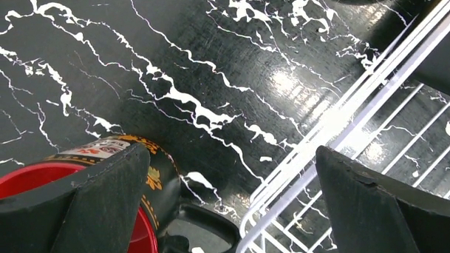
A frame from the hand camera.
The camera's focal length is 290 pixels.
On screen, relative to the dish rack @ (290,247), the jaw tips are higher.
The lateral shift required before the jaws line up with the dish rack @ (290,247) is 53 mm right.
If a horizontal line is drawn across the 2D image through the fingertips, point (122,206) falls below it.
